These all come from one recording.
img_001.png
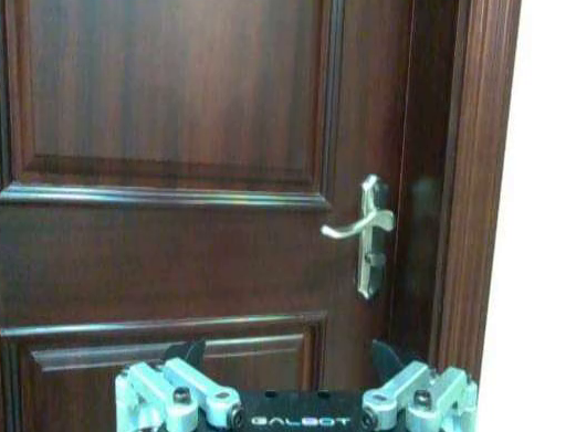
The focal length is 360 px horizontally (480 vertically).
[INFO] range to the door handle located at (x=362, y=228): 515 mm.
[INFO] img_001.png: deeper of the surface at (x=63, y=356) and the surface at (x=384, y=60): The surface at (x=384, y=60).
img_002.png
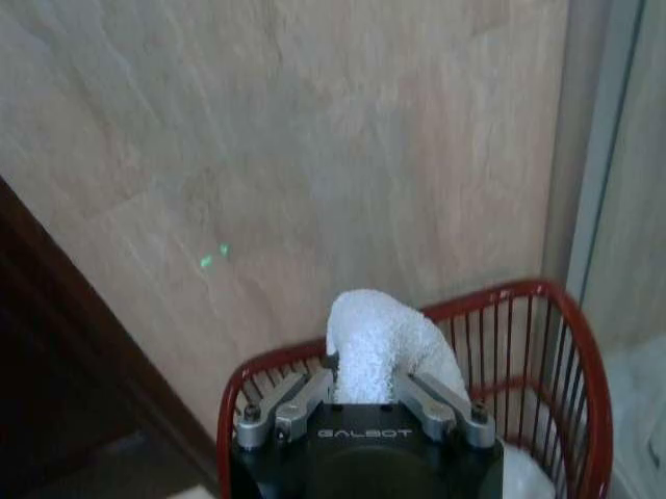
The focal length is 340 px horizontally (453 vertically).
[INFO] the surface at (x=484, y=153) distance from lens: 324 mm.
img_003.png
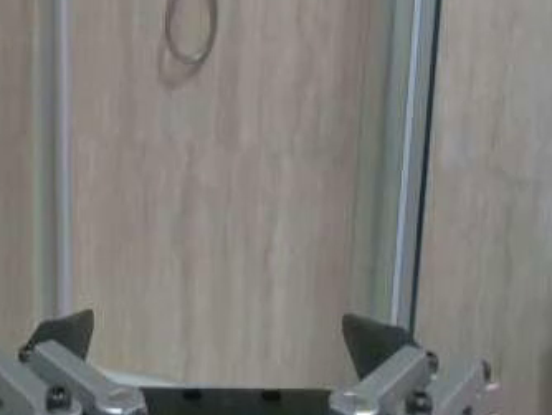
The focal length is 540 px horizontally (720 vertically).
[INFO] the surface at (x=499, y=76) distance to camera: 1142 mm.
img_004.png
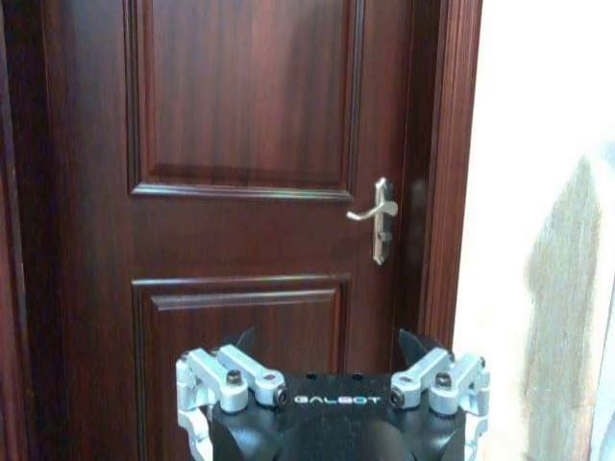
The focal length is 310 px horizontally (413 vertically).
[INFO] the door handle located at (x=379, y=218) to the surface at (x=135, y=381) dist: 543 mm.
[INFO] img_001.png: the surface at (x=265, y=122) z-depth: 502 mm.
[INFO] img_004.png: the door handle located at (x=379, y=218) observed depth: 673 mm.
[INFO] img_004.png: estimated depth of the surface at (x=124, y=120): 549 mm.
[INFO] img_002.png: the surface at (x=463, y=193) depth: 342 mm.
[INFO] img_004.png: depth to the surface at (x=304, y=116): 627 mm.
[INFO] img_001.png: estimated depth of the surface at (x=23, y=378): 434 mm.
